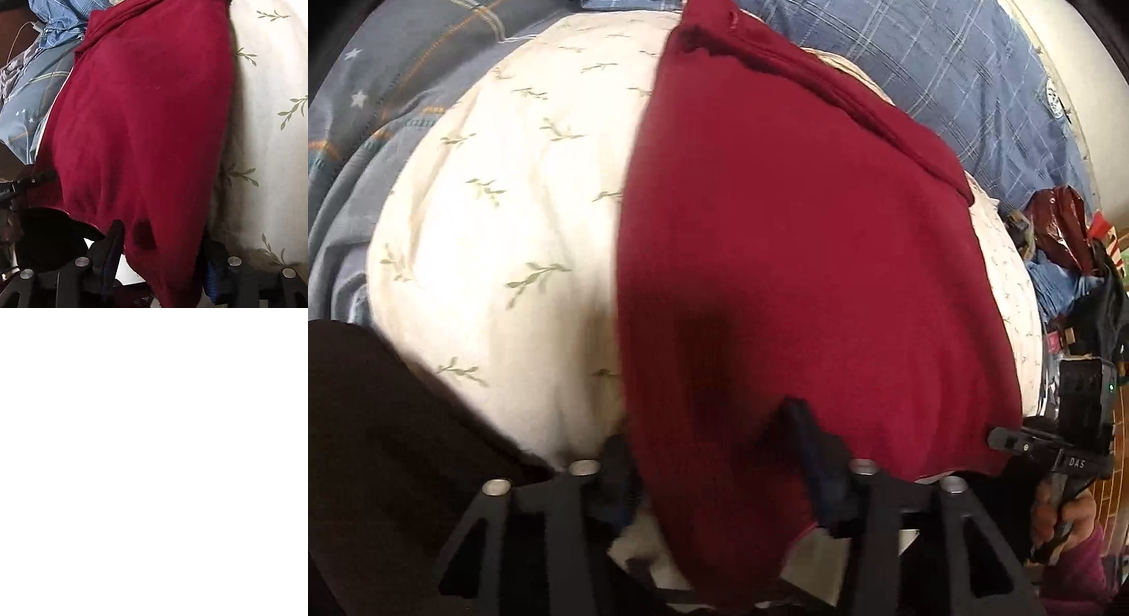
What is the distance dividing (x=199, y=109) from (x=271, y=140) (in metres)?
0.041

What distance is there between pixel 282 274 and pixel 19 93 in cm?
70.9

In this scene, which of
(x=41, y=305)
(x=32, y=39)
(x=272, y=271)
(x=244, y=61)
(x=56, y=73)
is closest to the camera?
(x=41, y=305)

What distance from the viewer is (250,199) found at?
8.9 centimetres

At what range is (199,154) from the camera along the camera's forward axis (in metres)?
0.092

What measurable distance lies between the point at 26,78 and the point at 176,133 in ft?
2.129

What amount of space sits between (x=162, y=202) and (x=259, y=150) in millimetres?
58

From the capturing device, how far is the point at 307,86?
68 mm

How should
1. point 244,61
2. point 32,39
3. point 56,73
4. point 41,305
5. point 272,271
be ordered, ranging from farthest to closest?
point 32,39
point 56,73
point 244,61
point 272,271
point 41,305

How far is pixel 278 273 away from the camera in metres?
0.060

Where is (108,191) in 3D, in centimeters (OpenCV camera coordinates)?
(-3.6, 2.9, 14.5)

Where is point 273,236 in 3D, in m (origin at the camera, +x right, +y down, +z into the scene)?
(0.060, 0.039, 0.075)

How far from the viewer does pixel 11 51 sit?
55.5cm

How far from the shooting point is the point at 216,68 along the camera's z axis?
9.8cm

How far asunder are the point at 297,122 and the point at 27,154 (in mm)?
564

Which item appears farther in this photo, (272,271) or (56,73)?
(56,73)

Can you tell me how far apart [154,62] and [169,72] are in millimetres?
21

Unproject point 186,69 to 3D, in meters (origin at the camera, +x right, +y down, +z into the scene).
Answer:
(0.021, -0.054, 0.113)

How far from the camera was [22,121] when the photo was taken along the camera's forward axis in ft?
1.490

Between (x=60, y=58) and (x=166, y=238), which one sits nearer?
(x=166, y=238)

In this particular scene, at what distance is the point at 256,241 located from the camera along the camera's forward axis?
83mm

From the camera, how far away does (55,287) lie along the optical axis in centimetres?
5.8
